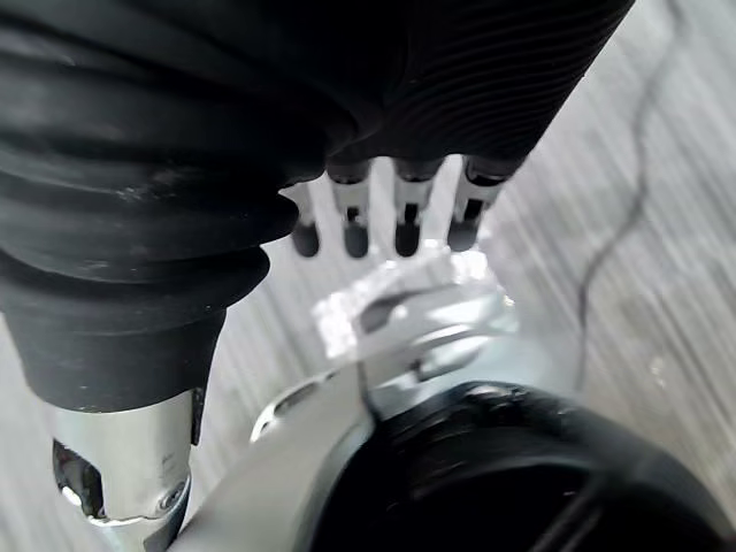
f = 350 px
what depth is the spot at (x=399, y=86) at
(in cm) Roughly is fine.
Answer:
about 7 centimeters
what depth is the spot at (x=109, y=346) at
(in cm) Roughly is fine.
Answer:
about 6 centimeters
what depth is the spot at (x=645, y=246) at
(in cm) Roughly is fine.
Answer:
about 52 centimeters
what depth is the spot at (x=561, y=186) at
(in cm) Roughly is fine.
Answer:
about 54 centimeters
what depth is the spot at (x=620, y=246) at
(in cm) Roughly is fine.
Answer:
about 53 centimeters
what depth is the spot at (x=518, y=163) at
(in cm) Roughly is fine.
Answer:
about 13 centimeters
